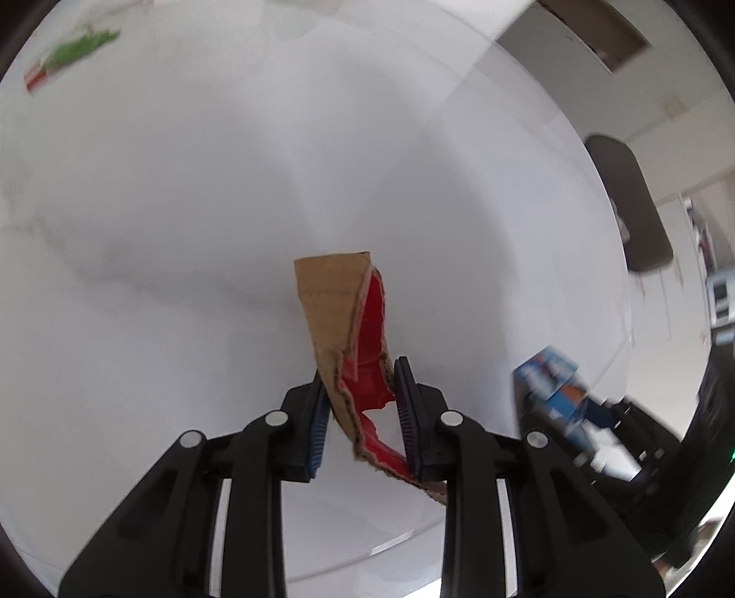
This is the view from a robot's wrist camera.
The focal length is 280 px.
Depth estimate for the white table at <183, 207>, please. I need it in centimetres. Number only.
12.3
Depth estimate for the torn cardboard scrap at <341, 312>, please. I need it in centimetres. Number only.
9.2
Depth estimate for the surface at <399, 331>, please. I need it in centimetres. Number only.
15.1
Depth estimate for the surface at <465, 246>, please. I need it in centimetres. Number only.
17.9
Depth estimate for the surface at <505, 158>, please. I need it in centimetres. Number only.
22.4
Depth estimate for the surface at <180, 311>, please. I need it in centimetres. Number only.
11.5
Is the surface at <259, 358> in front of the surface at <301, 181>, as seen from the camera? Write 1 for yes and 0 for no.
1
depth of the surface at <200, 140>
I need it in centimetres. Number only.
13.1
